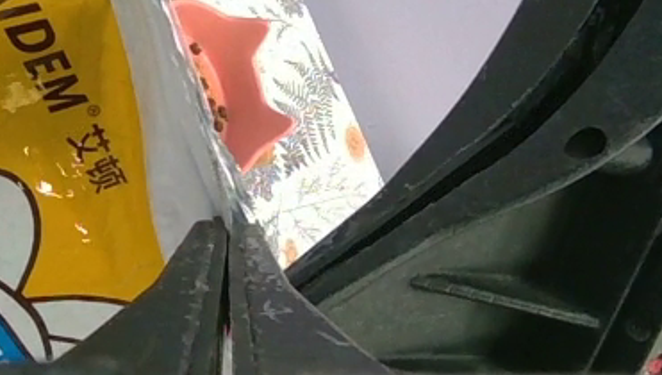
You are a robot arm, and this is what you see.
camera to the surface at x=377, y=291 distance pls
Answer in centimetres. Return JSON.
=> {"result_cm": 16.1}
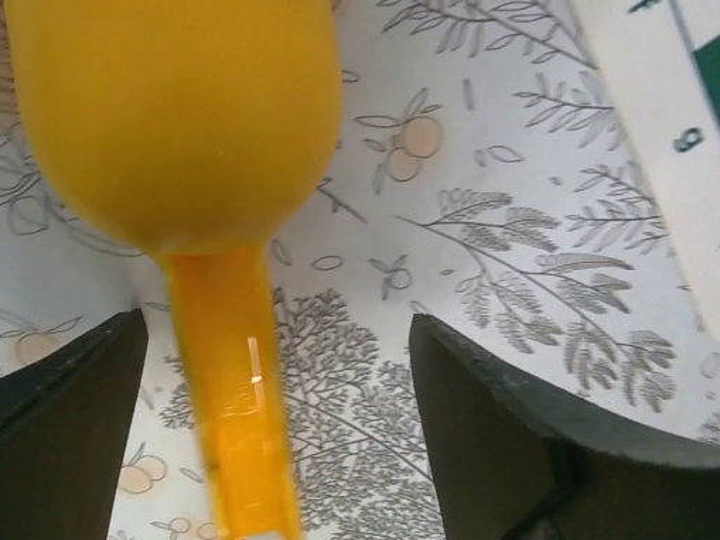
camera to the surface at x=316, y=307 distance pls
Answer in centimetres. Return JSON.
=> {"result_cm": 15.6}
